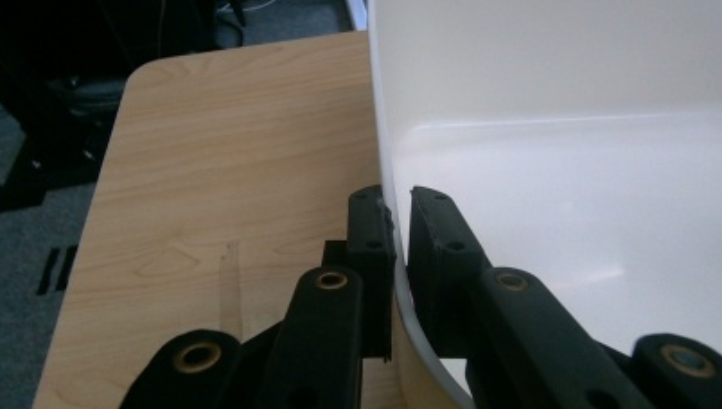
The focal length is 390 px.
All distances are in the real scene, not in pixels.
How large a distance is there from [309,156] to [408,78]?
0.074 m

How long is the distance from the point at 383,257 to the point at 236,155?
0.187m

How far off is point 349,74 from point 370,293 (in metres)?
0.236

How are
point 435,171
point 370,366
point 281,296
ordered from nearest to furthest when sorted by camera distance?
point 370,366 → point 281,296 → point 435,171

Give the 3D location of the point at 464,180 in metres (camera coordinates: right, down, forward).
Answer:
(0.057, -0.013, 0.216)

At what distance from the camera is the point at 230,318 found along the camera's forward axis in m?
0.176

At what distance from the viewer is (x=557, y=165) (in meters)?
0.222

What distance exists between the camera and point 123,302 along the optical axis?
0.184m

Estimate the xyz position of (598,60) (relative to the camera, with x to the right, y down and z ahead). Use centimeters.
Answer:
(14.0, -8.5, 22.8)

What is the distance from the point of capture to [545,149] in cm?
22.9

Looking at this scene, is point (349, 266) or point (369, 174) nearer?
point (349, 266)

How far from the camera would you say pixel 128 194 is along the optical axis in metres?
0.227

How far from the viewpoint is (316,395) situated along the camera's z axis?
50 millimetres

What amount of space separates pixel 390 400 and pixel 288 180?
0.129m

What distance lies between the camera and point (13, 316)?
0.851m

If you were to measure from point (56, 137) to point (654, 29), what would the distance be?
132.5 cm

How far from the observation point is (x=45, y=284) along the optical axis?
894mm

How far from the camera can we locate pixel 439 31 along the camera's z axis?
0.213 meters

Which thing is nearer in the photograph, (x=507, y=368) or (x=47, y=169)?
(x=507, y=368)

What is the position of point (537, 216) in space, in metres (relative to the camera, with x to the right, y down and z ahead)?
(0.092, 0.006, 0.202)

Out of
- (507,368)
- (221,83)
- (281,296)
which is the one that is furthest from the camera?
(221,83)

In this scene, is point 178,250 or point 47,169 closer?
point 178,250

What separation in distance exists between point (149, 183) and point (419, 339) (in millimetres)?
209
